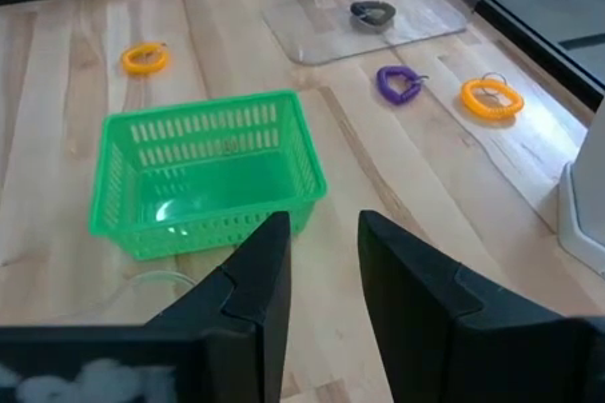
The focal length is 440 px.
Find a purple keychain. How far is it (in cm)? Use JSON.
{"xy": [398, 98], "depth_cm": 42.6}
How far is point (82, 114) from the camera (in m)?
0.42
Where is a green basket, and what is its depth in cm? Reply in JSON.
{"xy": [209, 163], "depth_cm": 37.5}
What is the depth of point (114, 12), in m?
0.56
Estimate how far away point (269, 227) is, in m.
0.09
